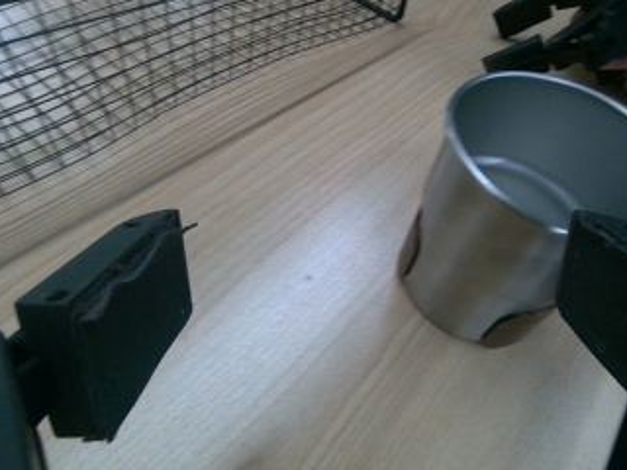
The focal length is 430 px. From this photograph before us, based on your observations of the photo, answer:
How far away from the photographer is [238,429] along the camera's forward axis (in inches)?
5.89

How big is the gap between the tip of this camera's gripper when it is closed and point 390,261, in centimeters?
8.7

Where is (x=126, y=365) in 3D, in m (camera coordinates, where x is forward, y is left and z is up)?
(0.073, 0.031, -0.022)

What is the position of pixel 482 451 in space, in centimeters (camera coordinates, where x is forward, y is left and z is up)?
(14.9, -6.2, -7.9)

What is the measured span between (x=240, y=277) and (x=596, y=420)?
0.155 metres

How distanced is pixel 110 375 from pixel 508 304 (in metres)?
0.126

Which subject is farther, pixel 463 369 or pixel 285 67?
pixel 285 67

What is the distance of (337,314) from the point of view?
178 millimetres

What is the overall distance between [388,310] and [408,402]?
1.52 inches

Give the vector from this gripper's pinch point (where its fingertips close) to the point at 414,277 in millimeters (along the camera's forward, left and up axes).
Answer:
(65, -23, -11)

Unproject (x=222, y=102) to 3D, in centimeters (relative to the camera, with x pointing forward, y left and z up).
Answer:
(25.5, 5.3, 7.8)

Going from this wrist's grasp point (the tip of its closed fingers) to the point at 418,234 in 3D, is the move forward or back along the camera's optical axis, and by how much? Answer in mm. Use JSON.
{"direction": "forward", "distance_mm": 52}

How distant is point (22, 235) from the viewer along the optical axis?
7.48 inches

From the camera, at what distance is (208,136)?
0.775ft

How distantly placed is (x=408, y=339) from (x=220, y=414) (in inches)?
3.06

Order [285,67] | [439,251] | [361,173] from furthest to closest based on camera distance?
1. [285,67]
2. [361,173]
3. [439,251]

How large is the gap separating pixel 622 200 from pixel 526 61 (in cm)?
15.7

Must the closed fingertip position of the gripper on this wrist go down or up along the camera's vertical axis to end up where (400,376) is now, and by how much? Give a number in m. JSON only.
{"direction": "down", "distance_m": 0.049}

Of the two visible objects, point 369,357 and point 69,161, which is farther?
point 69,161

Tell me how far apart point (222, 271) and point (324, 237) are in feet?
0.160

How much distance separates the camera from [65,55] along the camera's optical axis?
0.266m

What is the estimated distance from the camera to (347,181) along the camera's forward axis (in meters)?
0.225

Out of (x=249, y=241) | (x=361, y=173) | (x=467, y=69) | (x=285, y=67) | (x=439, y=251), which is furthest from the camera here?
(x=467, y=69)

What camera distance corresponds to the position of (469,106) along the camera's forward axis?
0.493 feet

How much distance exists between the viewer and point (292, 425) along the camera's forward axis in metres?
0.151

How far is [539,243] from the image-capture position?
0.375 ft

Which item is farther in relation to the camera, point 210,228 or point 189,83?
point 189,83
